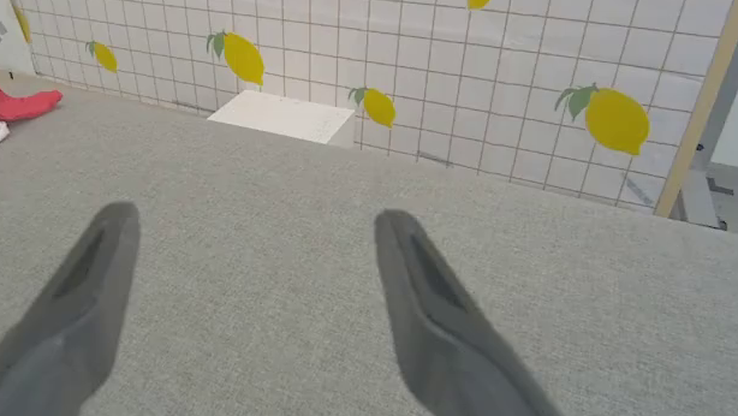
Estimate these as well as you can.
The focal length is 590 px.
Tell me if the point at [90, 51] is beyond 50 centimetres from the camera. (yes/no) yes
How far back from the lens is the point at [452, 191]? roughly 44 centimetres
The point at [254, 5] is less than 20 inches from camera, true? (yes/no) no
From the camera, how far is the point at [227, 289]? roughly 33 centimetres
